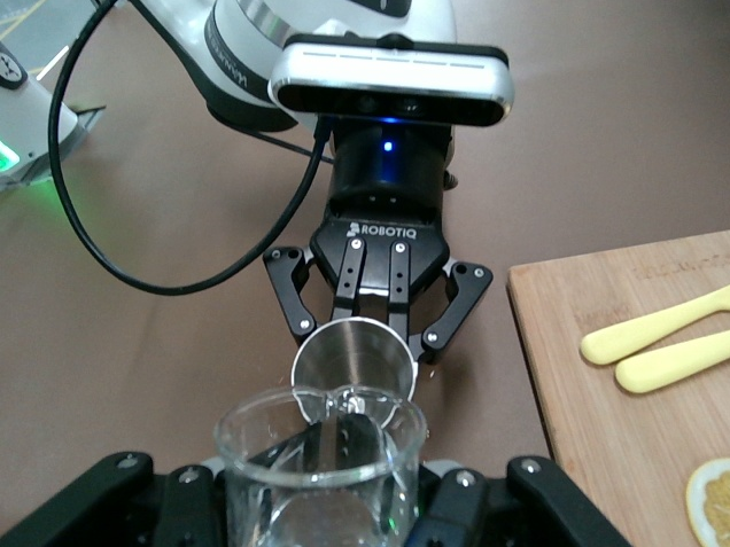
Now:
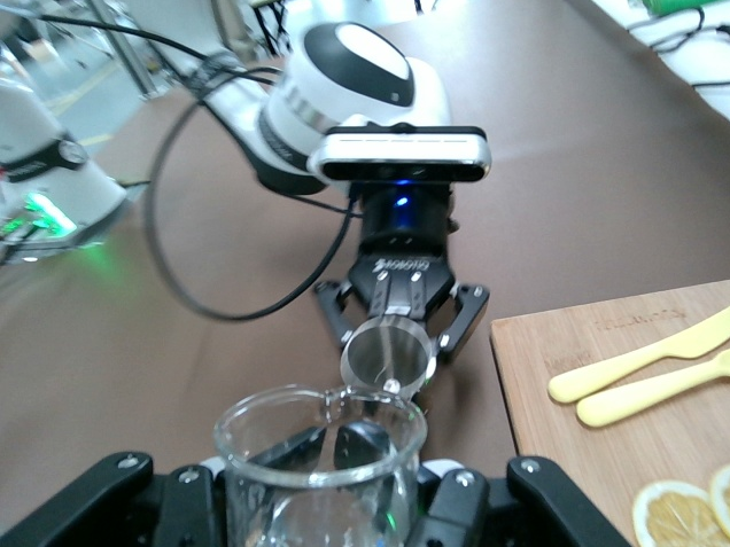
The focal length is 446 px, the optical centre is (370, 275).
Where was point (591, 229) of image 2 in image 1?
[621, 161]
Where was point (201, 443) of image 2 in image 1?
[174, 407]
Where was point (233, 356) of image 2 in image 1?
[208, 307]
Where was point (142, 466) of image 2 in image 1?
on the gripper
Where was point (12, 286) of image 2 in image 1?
out of view
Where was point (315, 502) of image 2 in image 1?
moved
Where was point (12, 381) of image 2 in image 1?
out of view
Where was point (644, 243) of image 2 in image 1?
[685, 177]
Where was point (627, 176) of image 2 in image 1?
[662, 99]
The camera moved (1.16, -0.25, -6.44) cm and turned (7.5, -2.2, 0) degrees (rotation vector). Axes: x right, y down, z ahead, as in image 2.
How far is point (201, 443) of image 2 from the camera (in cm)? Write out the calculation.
In image 1: (174, 407)
Lens distortion: small
With the camera's turn undone = (174, 407) rotated by (-7.5, 2.2, 0) degrees = (185, 471)
Disparity in y = 471 - 443 = 28 px
Pixels from centre = 471 - 275 = 196 px
Depth = (focal length * move down - pixels from centre * move ahead) / disparity = (446 * (-0.25) - 196 * (-6.44)) / 28 = (-111.5 - (-1262.24)) / 28 = 1150.74 / 28 = 41.1 cm
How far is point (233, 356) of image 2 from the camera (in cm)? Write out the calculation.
In image 1: (208, 307)
Lens distortion: small
With the camera's turn undone = (208, 307) rotated by (-7.5, 2.2, 0) degrees = (224, 366)
Disparity in y = 366 - 356 = 10 px
Pixels from centre = 366 - 275 = 91 px
Depth = (focal length * move down - pixels from centre * move ahead) / disparity = (446 * (-0.25) - 91 * (-6.44)) / 10 = (-111.5 - (-586.04)) / 10 = 474.54 / 10 = 47.5 cm
